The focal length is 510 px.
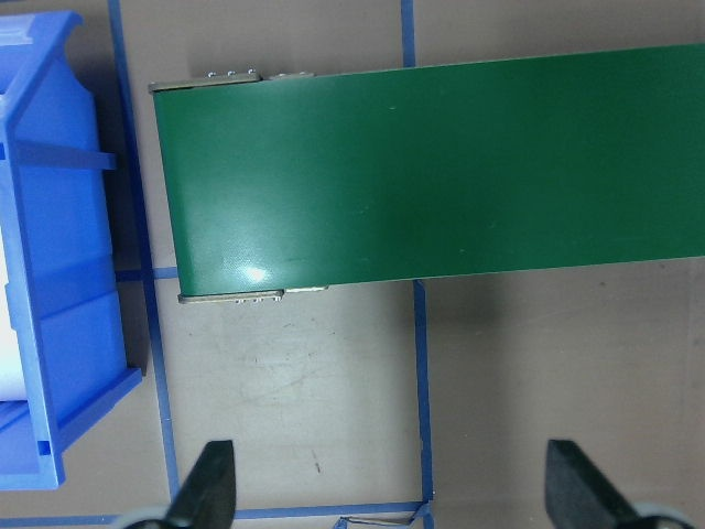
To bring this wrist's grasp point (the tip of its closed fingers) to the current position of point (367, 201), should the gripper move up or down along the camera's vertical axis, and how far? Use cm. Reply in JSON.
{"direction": "up", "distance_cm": 10.5}

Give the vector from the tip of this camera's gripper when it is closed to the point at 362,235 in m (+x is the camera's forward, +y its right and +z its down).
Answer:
(0.215, -0.007, -0.080)

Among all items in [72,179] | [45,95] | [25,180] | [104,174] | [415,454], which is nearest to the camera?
[25,180]

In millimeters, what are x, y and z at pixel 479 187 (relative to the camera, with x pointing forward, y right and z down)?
(369, 90, -57)

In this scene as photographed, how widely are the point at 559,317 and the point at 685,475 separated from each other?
198mm

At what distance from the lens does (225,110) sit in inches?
14.31

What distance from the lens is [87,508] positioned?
1.614 feet

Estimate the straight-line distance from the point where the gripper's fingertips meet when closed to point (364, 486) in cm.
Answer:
35.6

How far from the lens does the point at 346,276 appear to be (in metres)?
0.379

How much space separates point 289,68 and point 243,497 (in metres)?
0.393

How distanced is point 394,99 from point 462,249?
11.8 cm

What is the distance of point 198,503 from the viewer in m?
0.113

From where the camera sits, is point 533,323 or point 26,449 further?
point 533,323

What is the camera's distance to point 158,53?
0.425 meters

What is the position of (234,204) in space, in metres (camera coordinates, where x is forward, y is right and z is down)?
(0.375, -0.089, -0.046)

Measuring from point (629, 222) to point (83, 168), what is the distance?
0.406 metres

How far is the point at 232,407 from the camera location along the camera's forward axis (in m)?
0.473

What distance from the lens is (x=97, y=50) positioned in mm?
425

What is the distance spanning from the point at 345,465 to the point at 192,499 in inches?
15.42

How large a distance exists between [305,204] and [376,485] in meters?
0.280

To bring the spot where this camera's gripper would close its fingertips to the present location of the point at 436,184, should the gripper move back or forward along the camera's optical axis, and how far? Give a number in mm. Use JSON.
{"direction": "forward", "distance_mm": 209}

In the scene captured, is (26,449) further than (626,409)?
No

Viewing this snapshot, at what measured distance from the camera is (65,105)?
1.245ft

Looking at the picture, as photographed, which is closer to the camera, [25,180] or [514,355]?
[25,180]

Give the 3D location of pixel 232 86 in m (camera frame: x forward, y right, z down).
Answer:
(0.361, -0.086, -0.127)

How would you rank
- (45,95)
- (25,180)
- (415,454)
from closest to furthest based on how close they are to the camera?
(25,180), (45,95), (415,454)

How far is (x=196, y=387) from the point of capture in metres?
0.470
